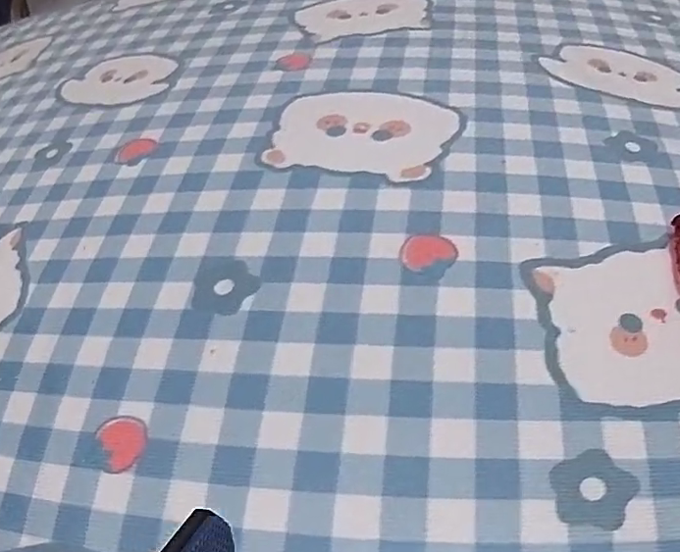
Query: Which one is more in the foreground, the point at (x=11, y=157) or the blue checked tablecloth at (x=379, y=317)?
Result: blue checked tablecloth at (x=379, y=317)
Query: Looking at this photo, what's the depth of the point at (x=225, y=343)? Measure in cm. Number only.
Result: 23.4
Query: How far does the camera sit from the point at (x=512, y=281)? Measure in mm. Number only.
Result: 236
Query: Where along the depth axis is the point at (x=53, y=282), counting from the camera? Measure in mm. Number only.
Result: 272
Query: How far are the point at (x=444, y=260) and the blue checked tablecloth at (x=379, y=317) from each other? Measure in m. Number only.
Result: 0.039
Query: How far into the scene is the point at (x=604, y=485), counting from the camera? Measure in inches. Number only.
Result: 6.9
